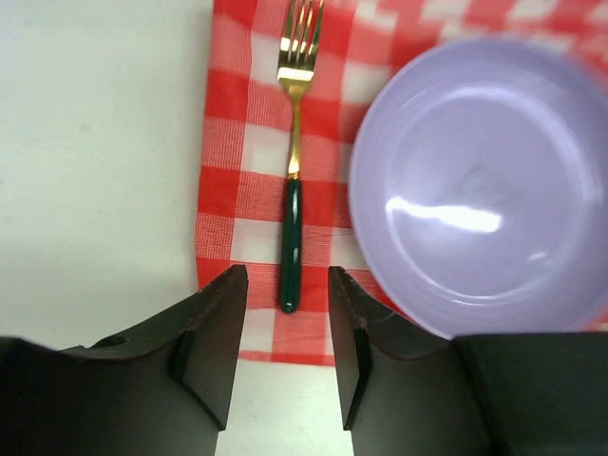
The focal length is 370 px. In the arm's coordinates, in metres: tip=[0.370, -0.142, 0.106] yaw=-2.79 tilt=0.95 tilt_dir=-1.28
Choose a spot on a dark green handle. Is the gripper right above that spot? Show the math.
Dark green handle: pixel (290, 282)
Going straight down, the gripper lands at: (286, 267)
Gap right in the picture: about 0.003 m
Gap up in the picture: about -0.009 m
Picture right, in the arm's axes = (cos(yaw), sin(yaw)) = (cos(-2.79), sin(-2.79)) = (-0.939, -0.344)
Picture up, in the arm's axes = (-sin(yaw), cos(yaw)) = (0.344, -0.939)
Move = gap right * picture right + gap up * picture up = 0.003 * (-0.939, -0.344) + (-0.009) * (0.344, -0.939) = (-0.006, 0.007) m
Target = tip + move = (0.370, -0.142) + (-0.006, 0.007) = (0.364, -0.135) m
Length of the move = sqrt((-0.006)^2 + 0.007^2) = 0.009 m
Lined up (within 0.02 m)? 0.009 < 0.02, so yes
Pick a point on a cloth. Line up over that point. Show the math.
Cloth: pixel (372, 37)
Going straight down, the gripper lands at: (286, 267)
Gap right in the picture: about 0.058 m
Gap up in the picture: about 0.152 m
Picture right, in the arm's axes = (cos(yaw), sin(yaw)) = (cos(-2.79), sin(-2.79)) = (-0.939, -0.344)
Picture up, in the arm's axes = (-sin(yaw), cos(yaw)) = (0.344, -0.939)
Move = gap right * picture right + gap up * picture up = 0.058 * (-0.939, -0.344) + 0.152 * (0.344, -0.939) = (-0.002, -0.163) m
Target = tip + move = (0.370, -0.142) + (-0.002, -0.163) = (0.368, -0.305) m
Length of the move = sqrt((-0.002)^2 + (-0.163)^2) = 0.163 m
Lined up before the move (within 0.02 m)? 0.163 >= 0.02, so no
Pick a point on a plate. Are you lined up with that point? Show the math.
Plate: pixel (478, 180)
Going straight down, the gripper lands at: (286, 267)
Gap right in the picture: about 0.135 m
Gap up in the picture: about 0.059 m
Picture right, in the arm's axes = (cos(yaw), sin(yaw)) = (cos(-2.79), sin(-2.79)) = (-0.939, -0.344)
Picture up, in the arm's axes = (-sin(yaw), cos(yaw)) = (0.344, -0.939)
Move = gap right * picture right + gap up * picture up = 0.135 * (-0.939, -0.344) + 0.059 * (0.344, -0.939) = (-0.106, -0.102) m
Target = tip + move = (0.370, -0.142) + (-0.106, -0.102) = (0.264, -0.244) m
Length of the move = sqrt((-0.106)^2 + (-0.102)^2) = 0.147 m
Lined up (within 0.02 m)? 0.147 >= 0.02, so no
